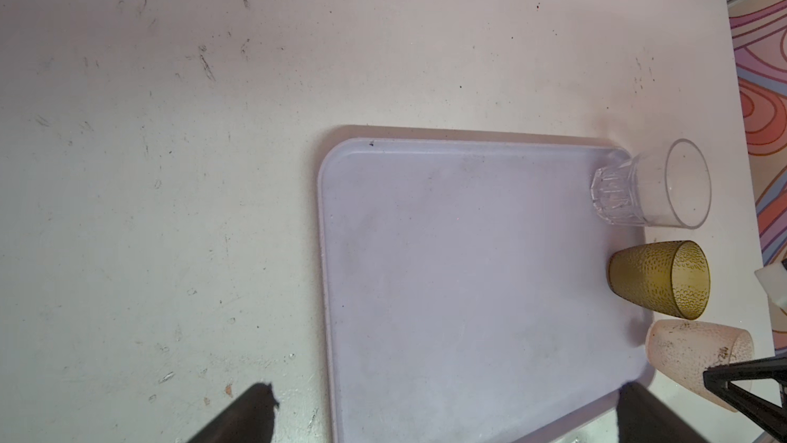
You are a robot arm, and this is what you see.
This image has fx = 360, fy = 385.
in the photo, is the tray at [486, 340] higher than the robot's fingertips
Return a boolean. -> True
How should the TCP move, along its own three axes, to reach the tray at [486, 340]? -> Right by 3.9 cm, down by 16.0 cm and forward by 17.3 cm
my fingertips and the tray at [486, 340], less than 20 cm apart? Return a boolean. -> False
